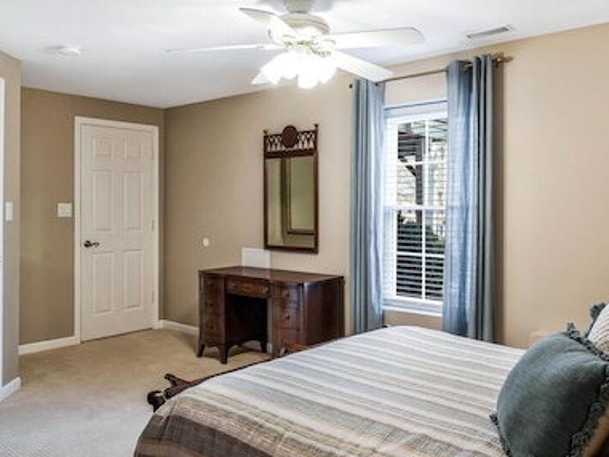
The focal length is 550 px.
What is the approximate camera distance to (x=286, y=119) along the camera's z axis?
16.4ft

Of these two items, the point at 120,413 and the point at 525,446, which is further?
the point at 120,413

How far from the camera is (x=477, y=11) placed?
3.03 m

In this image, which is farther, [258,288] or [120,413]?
[258,288]

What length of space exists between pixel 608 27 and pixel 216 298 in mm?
3581

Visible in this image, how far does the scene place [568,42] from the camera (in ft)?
10.9

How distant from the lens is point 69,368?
469 centimetres

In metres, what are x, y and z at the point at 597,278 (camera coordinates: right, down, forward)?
(1.78, 0.30, 3.28)

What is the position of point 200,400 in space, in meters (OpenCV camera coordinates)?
(-0.36, 0.60, 1.95)

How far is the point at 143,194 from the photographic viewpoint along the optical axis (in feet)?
19.7

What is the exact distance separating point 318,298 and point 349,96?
1665 millimetres

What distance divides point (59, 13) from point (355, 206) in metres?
2.40

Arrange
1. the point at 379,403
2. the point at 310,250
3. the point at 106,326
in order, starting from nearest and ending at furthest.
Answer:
the point at 379,403 → the point at 310,250 → the point at 106,326

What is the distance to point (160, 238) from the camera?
20.3 ft

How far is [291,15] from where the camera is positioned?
272cm

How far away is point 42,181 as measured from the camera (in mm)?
5248

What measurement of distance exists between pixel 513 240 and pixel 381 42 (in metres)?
1.69

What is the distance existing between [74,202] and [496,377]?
15.1 ft

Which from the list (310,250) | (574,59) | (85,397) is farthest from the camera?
(310,250)

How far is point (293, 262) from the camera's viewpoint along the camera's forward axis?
4.98 m

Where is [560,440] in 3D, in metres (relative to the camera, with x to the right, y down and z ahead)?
(0.59, 0.49, 1.25)

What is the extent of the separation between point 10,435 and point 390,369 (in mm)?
2474
